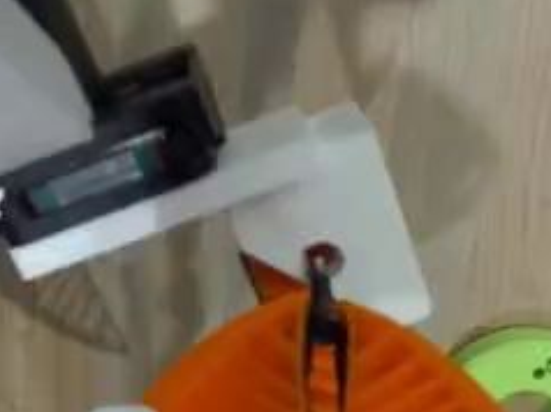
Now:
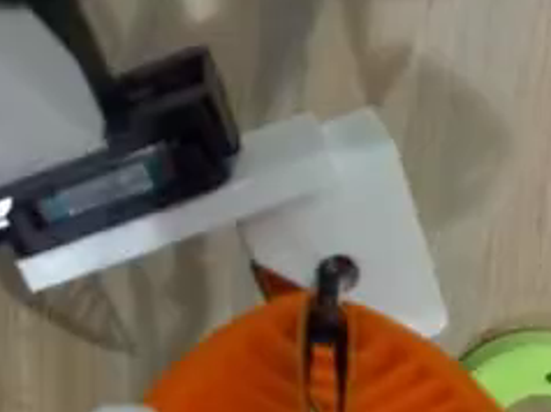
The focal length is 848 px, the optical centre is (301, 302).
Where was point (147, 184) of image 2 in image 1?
[134, 173]
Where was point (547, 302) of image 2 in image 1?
[534, 298]
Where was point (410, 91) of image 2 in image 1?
[396, 92]
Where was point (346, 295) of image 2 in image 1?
[335, 289]
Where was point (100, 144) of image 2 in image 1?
[88, 135]
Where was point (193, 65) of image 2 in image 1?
[178, 60]
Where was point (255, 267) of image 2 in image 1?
[243, 257]
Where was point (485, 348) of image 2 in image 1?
[473, 345]
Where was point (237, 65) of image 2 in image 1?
[225, 66]
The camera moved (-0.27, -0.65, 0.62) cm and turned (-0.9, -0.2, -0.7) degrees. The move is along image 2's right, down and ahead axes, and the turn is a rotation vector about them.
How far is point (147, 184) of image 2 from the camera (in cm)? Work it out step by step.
In image 1: (134, 173)
Lens distortion: small
Corrected for the turn = (134, 173) rotated by (0.9, 0.2, 0.7) degrees = (138, 157)
Shift in y = 157 - 184 = -27 px
Pixels from centre = 157 - 302 = -145 px
Depth = (focal length * move down - pixels from centre * move ahead) / shift = (848 * (-0.65) - (-145) * 0.62) / (-27) = (-551.2 - (-89.9)) / (-27) = -461.3 / (-27) = 17.1 cm
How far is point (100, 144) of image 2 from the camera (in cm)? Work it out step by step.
In image 1: (88, 135)
Lens distortion: small
Corrected for the turn = (88, 135) rotated by (0.9, 0.2, 0.7) degrees = (93, 119)
Shift in y = 119 - 144 = -25 px
Pixels from centre = 119 - 302 = -183 px
Depth = (focal length * move down - pixels from centre * move ahead) / shift = (848 * (-0.65) - (-183) * 0.62) / (-25) = (-551.2 - (-113.46)) / (-25) = -437.74 / (-25) = 17.5 cm
